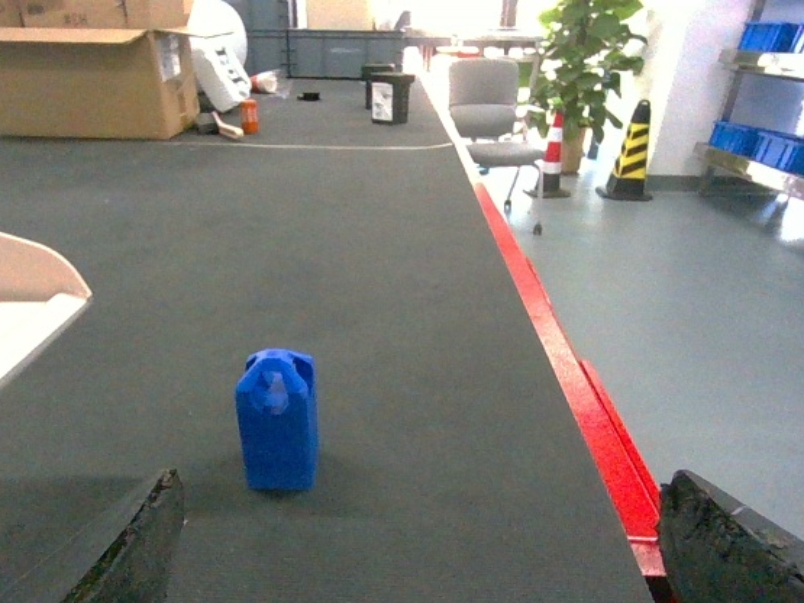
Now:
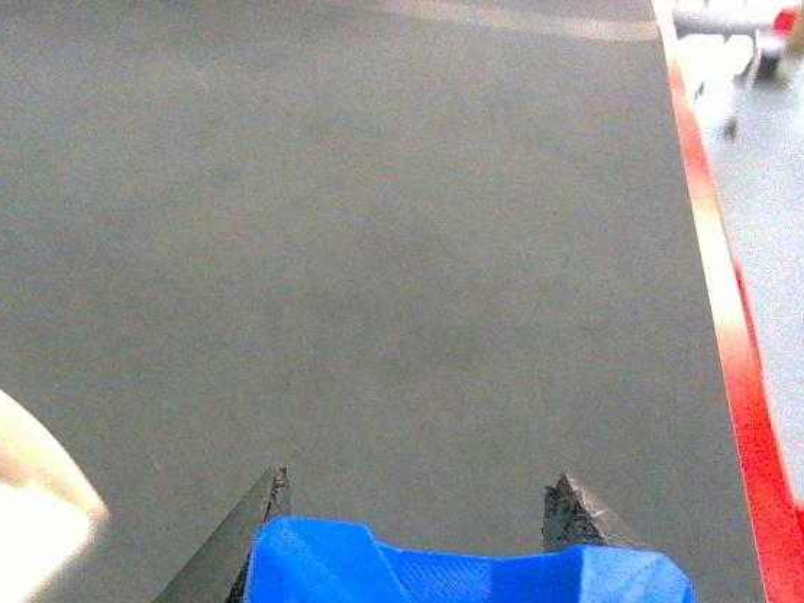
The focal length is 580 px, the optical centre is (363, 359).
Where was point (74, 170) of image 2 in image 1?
hidden
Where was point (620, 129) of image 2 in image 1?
[436, 199]
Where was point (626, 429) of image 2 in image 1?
[468, 342]
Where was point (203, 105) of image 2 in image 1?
[112, 215]
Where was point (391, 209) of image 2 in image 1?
[280, 257]
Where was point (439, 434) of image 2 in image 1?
[344, 360]
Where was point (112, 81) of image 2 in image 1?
[27, 208]
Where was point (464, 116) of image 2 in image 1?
[322, 202]
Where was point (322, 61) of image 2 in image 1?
[203, 182]
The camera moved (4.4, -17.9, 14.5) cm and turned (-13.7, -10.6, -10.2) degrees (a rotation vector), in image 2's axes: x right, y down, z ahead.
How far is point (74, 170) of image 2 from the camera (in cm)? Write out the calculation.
Same point in image 1: hidden, so can't triangulate
Depth by eye ≈ 64.7 cm
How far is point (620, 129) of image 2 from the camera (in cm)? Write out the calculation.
Same point in image 1: (436, 199)
Lens distortion: small
Corrected for the turn = (436, 199) rotated by (13.7, 10.6, 10.2) degrees = (608, 53)
Shift in y = 53 − 129 = -76 px
Pixels from centre = 53 − 359 = -306 px
Depth = (focal length × move down − pixels from centre × move ahead) / shift = (580 × (-17.9) − (-306) × 14.5) / (-76) = (-10382 − (-4437)) / (-76) = -5945 / (-76) = 78.2 cm
